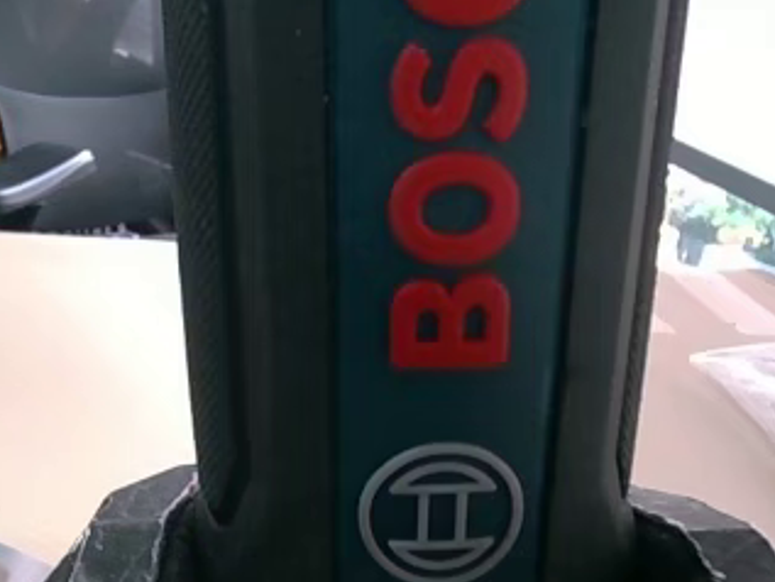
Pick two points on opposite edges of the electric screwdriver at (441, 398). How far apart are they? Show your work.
True size ≈ 3.2 cm
Edges: (194, 398), (634, 398)
Apparent size = 634 - 194 = 440 px
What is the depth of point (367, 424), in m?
0.064
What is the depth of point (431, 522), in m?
0.067
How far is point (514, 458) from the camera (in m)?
0.066
